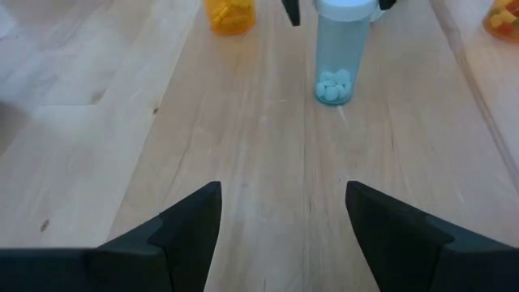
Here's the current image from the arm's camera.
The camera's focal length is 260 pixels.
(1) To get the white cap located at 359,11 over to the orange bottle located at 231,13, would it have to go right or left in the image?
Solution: left
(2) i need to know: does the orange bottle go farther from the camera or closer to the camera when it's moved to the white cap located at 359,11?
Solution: closer
